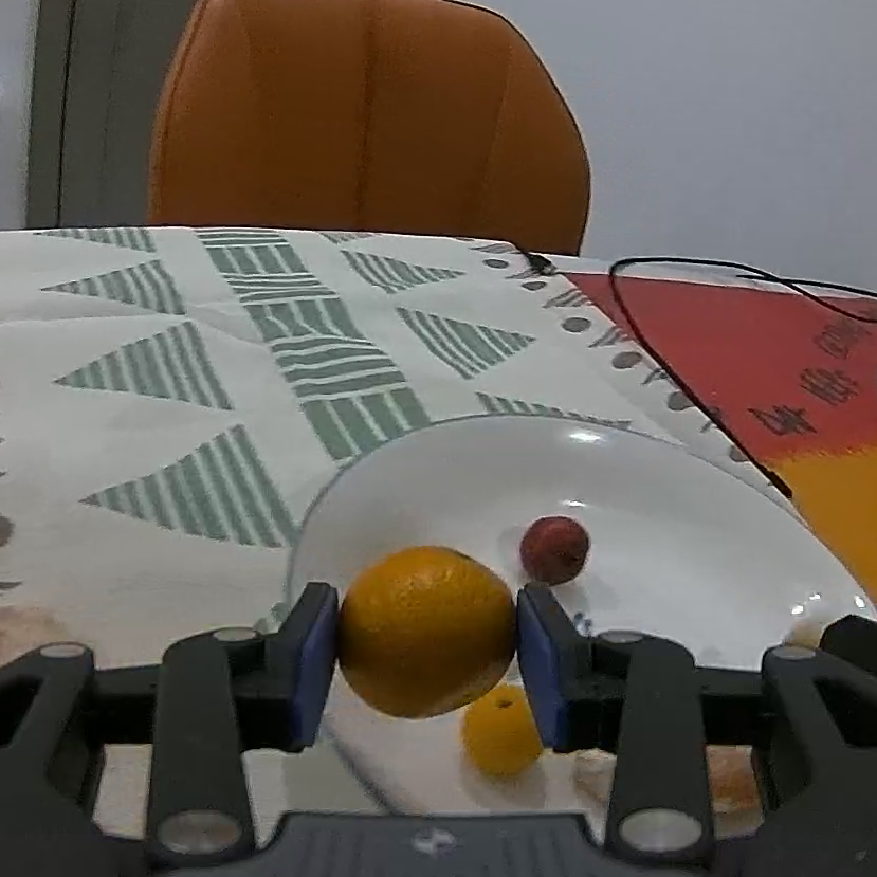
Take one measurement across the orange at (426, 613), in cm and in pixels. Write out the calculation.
Physical size ≈ 3.0 cm
Endpoints: (426, 546), (426, 716)
Size in pixels = 716 - 546 = 170 px
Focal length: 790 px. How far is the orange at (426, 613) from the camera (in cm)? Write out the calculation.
Depth = focal length × physical size / size in pixels = 790 × 3.0 / 170 = 13.9 cm
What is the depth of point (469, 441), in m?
0.281
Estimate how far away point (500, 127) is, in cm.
78.7
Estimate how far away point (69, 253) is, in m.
0.404
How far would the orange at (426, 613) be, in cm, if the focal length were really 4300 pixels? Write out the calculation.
Depth = focal length × physical size / size in pixels = 4300 × 3.0 / 170 = 75.9 cm
